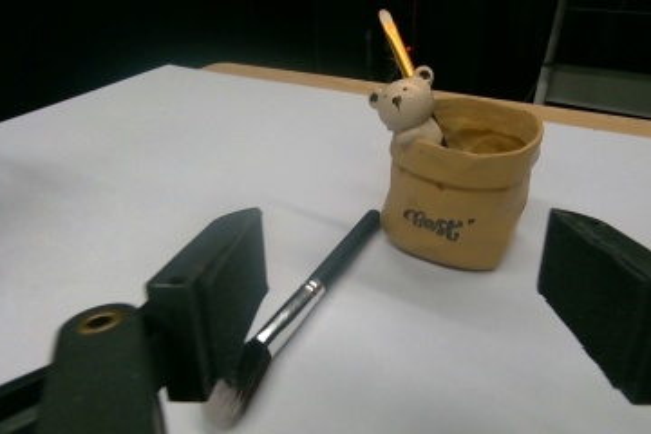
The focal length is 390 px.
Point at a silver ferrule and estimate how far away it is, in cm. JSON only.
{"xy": [277, 331], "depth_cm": 18.8}
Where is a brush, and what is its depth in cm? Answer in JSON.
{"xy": [226, 404], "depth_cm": 16.1}
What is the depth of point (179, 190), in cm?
31.6
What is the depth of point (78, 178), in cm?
33.9
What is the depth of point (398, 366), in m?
0.182
